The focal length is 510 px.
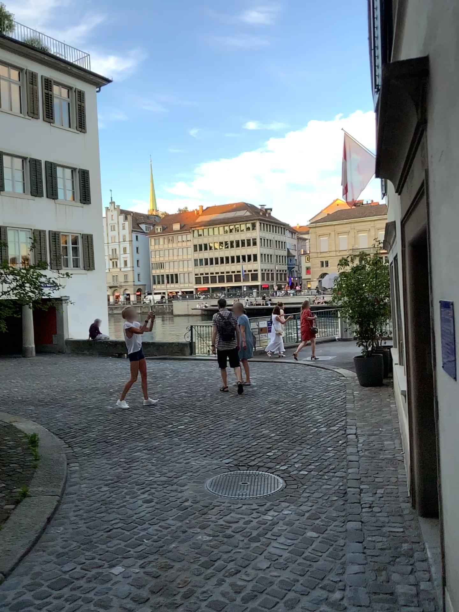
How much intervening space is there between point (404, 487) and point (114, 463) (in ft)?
8.76

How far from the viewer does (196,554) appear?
10.6 feet

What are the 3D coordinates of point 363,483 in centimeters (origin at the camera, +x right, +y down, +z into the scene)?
(116, 158, 440)

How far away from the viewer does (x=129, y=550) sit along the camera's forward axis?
330cm

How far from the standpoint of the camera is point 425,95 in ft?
6.73

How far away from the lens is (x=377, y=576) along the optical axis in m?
2.96

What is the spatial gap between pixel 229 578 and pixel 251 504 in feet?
3.44

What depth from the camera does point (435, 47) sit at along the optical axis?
1775 millimetres

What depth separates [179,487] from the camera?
172 inches

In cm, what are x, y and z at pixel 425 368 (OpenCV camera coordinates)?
(137, 48, 355)

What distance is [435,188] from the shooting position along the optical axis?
2.05 m

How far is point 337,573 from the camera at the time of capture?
3.00 m

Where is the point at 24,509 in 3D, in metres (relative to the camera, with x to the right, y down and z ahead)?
(-1.53, 1.57, 3.81)

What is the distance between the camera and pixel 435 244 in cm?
207
